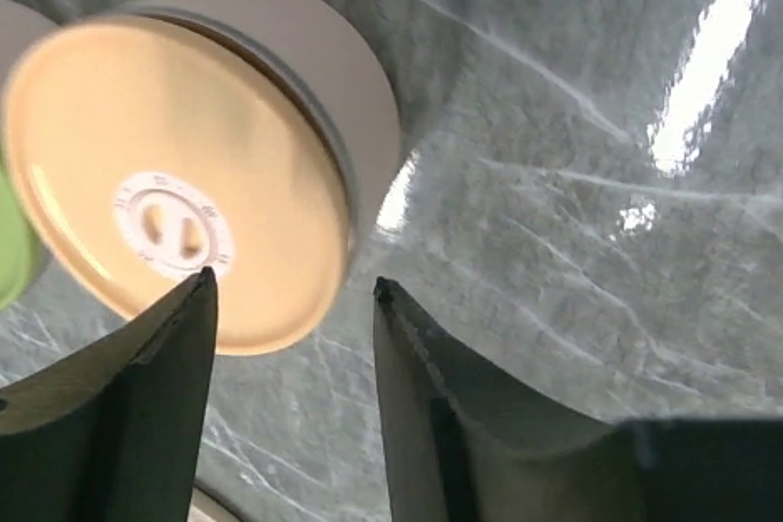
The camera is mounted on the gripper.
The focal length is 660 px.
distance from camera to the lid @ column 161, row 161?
191 mm

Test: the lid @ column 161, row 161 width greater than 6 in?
nope

